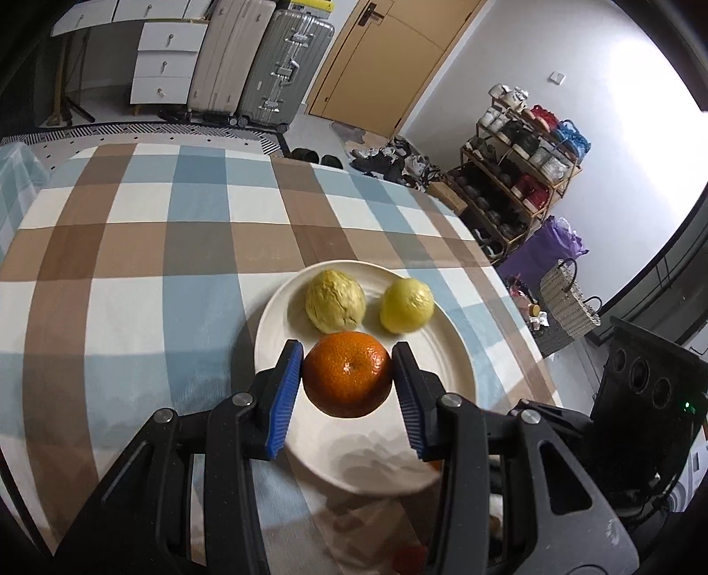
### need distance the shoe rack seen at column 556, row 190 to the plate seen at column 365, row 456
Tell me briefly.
Around 1.658 m, point to point.

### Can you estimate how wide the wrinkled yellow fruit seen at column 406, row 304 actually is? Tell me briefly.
My estimate is 0.047 m.

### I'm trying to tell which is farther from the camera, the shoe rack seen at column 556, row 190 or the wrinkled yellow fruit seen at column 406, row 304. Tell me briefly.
The shoe rack sits farther back.

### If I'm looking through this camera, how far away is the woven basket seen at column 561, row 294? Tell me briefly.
Roughly 0.840 m.

